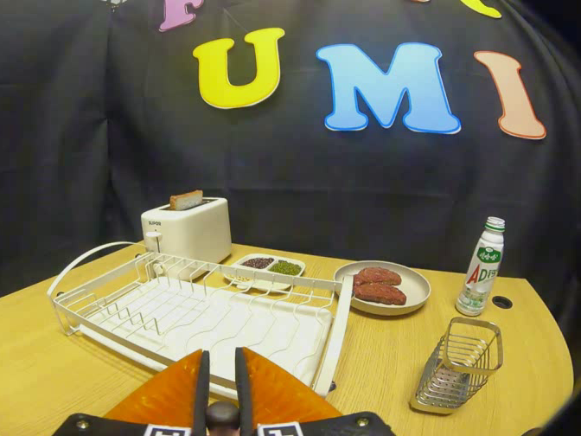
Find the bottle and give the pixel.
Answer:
[481,266]

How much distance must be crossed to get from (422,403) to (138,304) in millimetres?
469

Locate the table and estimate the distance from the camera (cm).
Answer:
(27, 366), 20.0 cm

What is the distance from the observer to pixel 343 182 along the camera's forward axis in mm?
716

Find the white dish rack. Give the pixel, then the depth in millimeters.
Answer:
(199, 317), 402 millimeters

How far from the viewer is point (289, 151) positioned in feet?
2.44

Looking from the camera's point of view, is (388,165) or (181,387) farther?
(388,165)

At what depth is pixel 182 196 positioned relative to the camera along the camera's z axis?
1.942 feet

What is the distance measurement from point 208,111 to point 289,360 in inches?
30.84

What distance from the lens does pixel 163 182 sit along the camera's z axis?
0.87m

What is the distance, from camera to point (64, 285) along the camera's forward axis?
1.534ft

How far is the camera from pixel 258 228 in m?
0.81

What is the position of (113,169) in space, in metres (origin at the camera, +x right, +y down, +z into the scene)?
(-0.645, -0.227, 0.897)

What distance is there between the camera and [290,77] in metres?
0.70

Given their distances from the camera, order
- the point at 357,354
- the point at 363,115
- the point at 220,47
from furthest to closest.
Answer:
the point at 220,47 → the point at 363,115 → the point at 357,354

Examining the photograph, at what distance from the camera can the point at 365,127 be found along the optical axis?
2.197 feet

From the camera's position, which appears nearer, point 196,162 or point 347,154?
point 347,154

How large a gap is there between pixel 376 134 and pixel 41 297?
2.923 ft

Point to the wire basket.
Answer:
(457, 364)

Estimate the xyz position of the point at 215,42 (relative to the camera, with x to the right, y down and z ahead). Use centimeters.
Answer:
(-19.3, -65.3, 72.2)

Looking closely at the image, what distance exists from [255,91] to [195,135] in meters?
0.24
